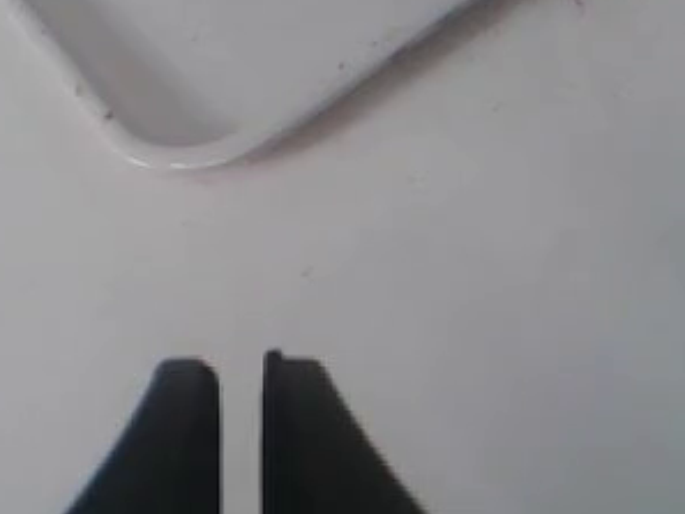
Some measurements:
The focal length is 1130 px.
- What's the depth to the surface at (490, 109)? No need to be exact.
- Roughly 34 cm
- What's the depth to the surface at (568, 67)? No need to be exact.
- Roughly 34 cm
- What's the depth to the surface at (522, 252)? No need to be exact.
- Roughly 31 cm
